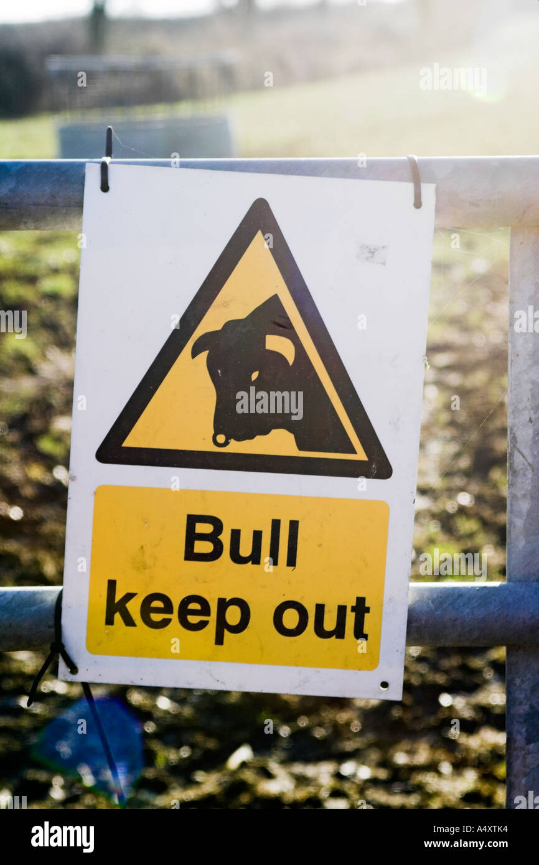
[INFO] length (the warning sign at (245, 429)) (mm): 300
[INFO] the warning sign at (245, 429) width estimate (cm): 19.9
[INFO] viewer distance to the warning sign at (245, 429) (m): 0.674
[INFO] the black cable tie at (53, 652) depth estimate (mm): 676
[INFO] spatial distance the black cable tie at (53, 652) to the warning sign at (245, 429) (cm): 17.1
